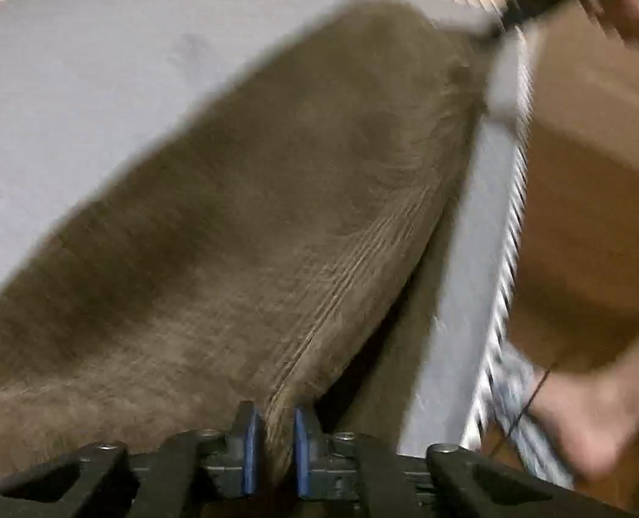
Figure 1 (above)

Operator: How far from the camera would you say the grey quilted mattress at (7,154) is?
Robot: 0.394 m
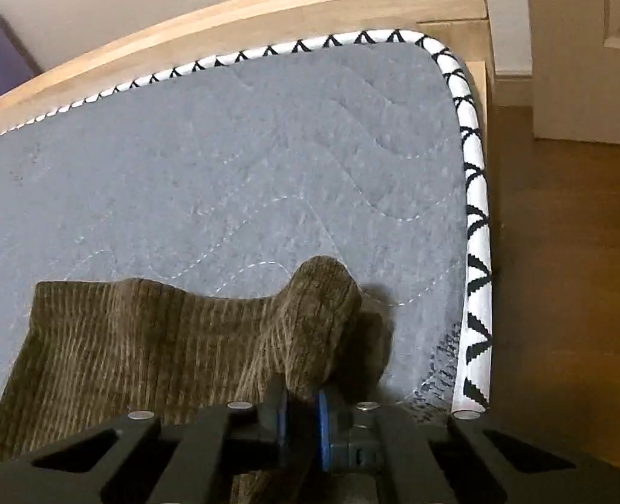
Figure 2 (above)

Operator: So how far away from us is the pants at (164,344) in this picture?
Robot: 0.194 m
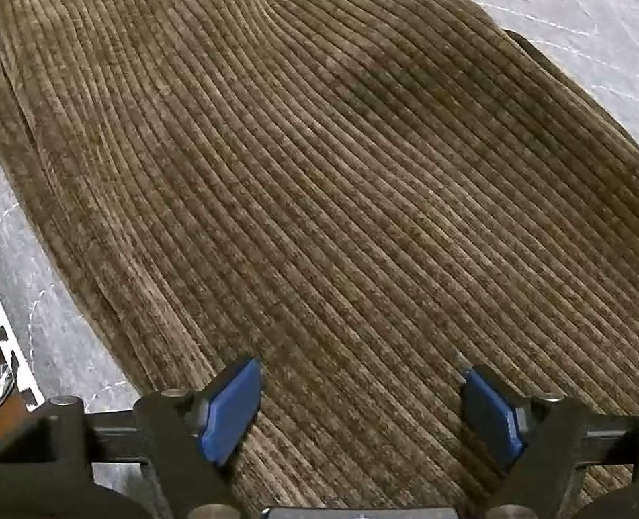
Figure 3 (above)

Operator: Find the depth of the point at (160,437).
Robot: 0.082 m
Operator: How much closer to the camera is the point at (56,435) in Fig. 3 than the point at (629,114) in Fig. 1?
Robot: 1.107 m
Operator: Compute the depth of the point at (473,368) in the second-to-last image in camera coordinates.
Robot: 0.175 m
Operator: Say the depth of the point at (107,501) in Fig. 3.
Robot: 0.060 m
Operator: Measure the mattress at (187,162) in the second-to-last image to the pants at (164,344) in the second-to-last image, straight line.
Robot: 0.202 m
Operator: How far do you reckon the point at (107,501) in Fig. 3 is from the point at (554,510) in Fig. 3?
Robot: 0.062 m
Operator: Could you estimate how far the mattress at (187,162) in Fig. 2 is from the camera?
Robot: 0.357 m
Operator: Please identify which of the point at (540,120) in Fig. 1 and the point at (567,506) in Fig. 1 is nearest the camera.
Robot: the point at (567,506) in Fig. 1
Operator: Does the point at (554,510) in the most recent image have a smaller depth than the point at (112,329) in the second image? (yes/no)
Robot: yes
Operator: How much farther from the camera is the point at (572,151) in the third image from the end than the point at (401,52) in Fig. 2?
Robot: 0.898 m
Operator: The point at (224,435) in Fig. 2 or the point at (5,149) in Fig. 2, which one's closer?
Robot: the point at (224,435) in Fig. 2
